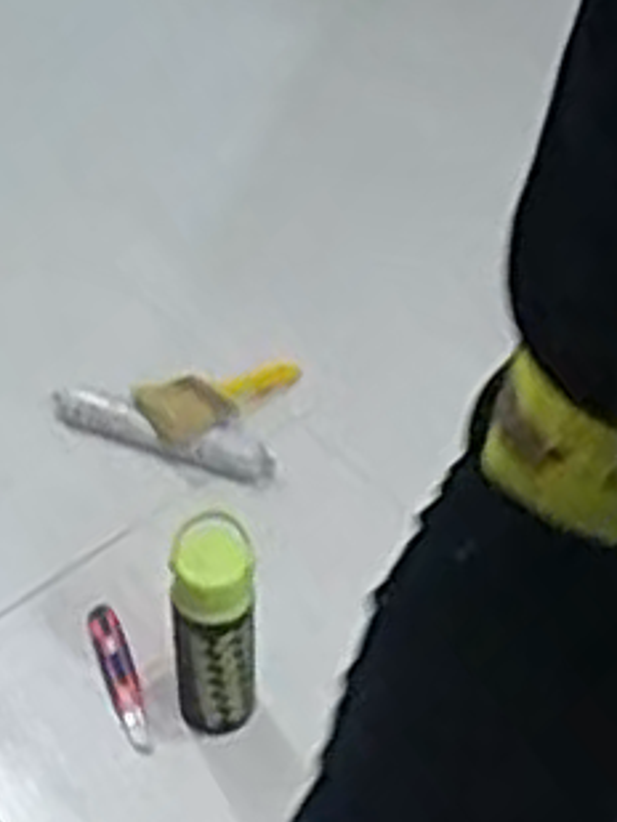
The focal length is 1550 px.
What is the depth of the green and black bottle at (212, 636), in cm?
156.0
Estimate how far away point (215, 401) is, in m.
1.889
